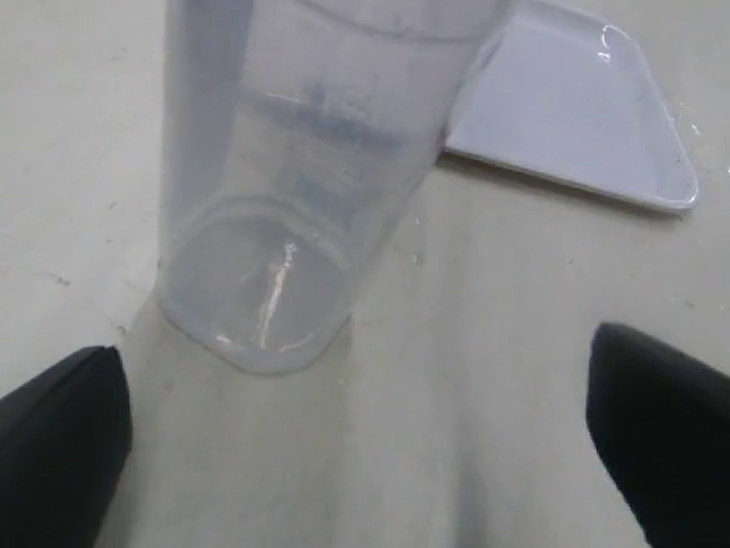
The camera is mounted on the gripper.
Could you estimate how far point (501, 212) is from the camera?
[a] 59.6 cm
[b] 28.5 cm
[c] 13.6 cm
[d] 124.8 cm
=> [b] 28.5 cm
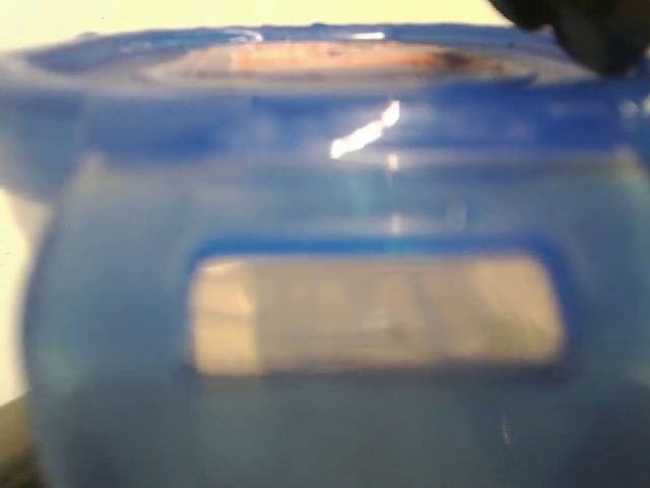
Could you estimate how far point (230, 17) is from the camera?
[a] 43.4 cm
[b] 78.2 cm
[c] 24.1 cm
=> [a] 43.4 cm
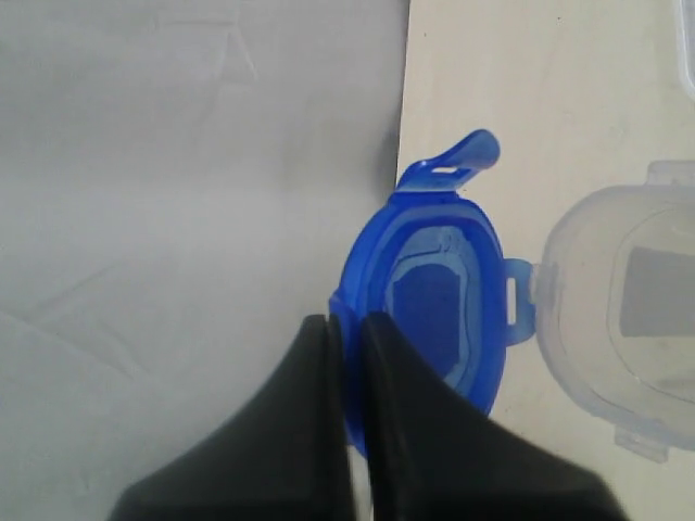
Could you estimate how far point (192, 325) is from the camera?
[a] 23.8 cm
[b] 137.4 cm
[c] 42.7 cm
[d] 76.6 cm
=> [c] 42.7 cm
